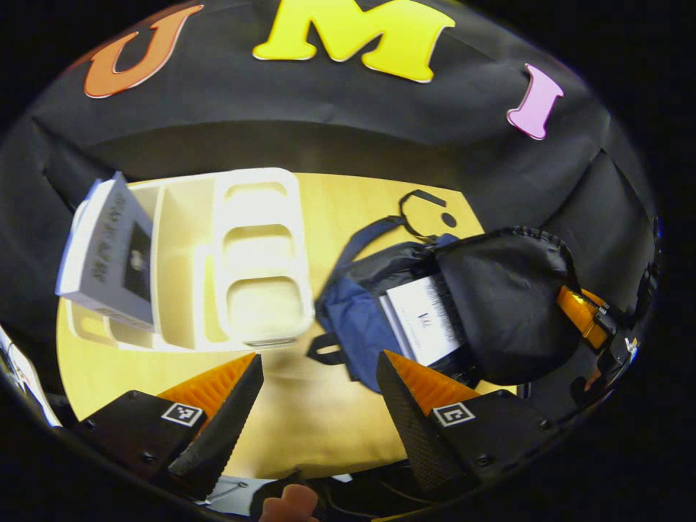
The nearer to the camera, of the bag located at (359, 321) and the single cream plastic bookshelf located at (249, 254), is the single cream plastic bookshelf.
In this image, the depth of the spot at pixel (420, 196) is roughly 60.8 centimetres.
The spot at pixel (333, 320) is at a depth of 36.6 centimetres.
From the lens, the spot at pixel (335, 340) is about 36.2 centimetres away.
